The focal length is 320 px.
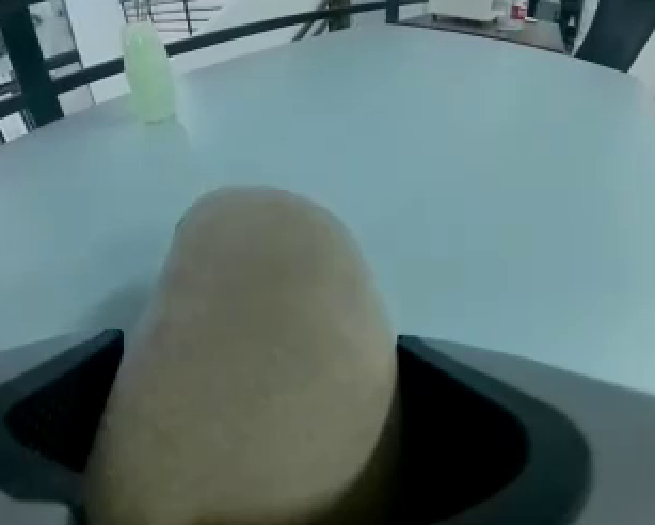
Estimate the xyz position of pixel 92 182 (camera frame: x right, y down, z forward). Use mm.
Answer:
(-225, -69, 251)

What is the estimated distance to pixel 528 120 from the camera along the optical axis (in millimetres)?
363

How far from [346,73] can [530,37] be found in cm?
105.3

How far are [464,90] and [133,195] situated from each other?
47.0 cm

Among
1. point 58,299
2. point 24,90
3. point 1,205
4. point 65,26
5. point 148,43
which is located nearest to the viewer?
point 58,299

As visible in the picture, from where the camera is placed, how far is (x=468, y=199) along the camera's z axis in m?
0.248

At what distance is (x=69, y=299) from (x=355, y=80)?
18.73 inches

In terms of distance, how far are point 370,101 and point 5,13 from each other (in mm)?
617

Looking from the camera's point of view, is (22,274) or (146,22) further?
(146,22)

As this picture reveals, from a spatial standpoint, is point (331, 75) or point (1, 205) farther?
point (331, 75)

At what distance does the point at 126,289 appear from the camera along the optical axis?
175mm

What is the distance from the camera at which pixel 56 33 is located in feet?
13.007

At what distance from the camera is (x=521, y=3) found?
1.024 m

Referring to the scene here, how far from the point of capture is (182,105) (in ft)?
1.268

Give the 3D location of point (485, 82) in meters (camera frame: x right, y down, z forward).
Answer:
(0.276, -0.283, 0.470)

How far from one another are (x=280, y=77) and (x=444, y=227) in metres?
0.403

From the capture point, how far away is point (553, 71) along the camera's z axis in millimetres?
565

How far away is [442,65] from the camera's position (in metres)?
0.541

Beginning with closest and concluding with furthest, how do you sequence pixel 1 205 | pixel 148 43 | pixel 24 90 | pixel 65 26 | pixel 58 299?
pixel 58 299 < pixel 1 205 < pixel 148 43 < pixel 24 90 < pixel 65 26

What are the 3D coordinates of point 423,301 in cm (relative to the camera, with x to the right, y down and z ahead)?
(5.3, 2.2, 18.3)

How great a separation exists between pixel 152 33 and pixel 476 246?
0.392 meters

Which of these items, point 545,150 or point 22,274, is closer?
point 22,274

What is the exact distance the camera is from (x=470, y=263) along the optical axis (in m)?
0.203
